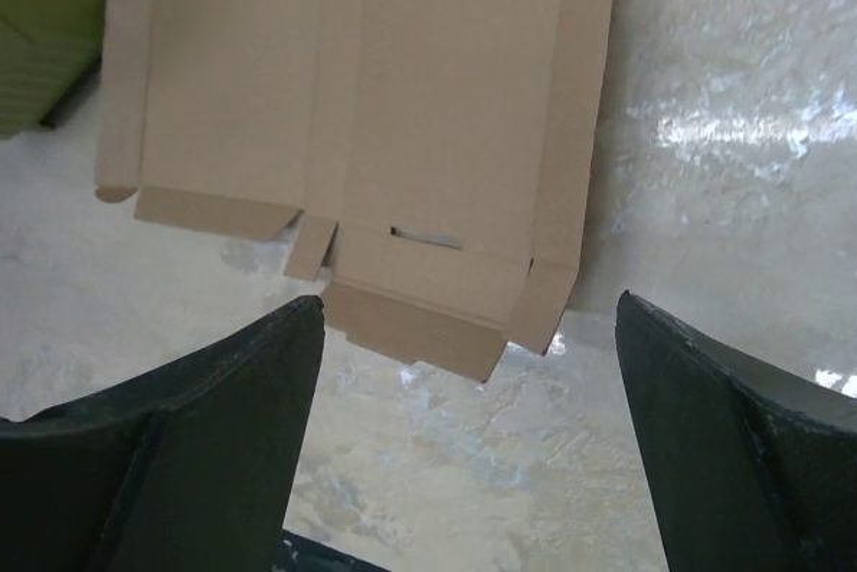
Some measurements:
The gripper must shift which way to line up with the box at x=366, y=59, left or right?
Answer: Left.
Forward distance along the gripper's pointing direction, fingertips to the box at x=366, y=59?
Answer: 8.1 in.
